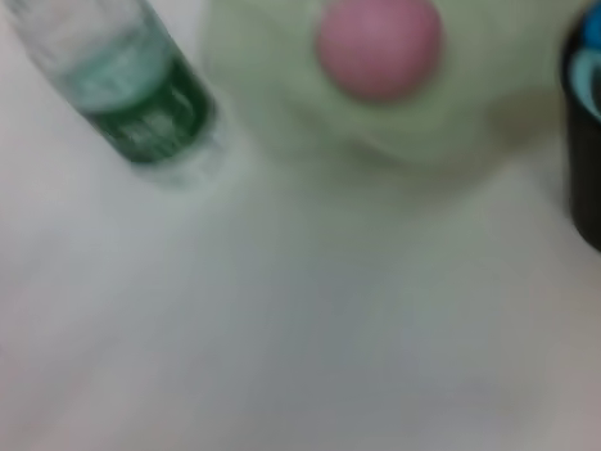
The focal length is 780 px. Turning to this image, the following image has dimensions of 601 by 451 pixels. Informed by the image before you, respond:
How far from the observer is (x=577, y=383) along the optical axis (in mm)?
321

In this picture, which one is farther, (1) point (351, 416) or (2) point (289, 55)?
(2) point (289, 55)

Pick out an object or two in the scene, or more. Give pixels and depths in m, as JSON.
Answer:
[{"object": "bottle", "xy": [131, 84], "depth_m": 0.365}]

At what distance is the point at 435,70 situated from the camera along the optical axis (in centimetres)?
42.2

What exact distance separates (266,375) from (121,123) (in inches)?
5.49

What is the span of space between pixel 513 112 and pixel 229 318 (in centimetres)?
17.9

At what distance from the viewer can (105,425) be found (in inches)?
15.24

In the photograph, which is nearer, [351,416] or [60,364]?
[351,416]

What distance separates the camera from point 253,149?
0.44 m

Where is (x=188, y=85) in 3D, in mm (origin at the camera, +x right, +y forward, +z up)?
(-56, 390, 70)

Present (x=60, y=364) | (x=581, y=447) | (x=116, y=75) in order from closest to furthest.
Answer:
1. (x=581, y=447)
2. (x=116, y=75)
3. (x=60, y=364)

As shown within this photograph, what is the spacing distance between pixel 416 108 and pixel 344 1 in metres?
0.07

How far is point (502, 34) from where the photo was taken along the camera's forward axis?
0.42 meters

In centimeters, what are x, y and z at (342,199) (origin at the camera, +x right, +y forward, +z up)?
(2.2, 40.5, 1.3)

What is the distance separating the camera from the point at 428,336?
35.3 cm

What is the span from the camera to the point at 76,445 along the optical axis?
387 millimetres

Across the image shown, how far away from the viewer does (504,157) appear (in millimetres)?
385

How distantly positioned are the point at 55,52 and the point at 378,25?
0.493 ft
